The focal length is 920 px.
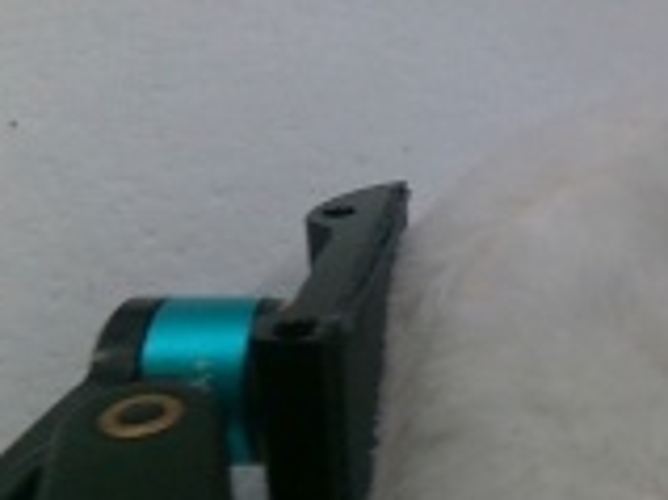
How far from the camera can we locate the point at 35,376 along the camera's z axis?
0.109 metres

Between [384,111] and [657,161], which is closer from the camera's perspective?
[657,161]

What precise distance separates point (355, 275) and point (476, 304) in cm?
2.0

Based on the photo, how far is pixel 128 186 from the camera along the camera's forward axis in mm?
120

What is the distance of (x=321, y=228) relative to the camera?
94 millimetres

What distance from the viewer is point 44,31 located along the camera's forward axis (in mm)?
131

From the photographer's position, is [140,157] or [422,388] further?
[140,157]

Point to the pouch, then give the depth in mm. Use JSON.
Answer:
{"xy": [623, 439], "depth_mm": 90}

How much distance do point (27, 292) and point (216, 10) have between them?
47 millimetres

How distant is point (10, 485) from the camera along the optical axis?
7.4 cm

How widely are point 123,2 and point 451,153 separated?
1.96 inches

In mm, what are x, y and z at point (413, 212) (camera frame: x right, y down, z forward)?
(9, -4, 106)

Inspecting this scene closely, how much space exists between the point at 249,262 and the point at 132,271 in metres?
0.013

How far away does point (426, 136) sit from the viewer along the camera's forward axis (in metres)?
0.124

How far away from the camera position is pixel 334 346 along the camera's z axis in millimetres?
73

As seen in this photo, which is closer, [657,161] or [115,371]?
[115,371]

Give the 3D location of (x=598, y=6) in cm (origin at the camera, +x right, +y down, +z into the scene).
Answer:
(4.1, -3.8, 13.6)

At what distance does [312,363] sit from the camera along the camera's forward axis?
0.073 metres
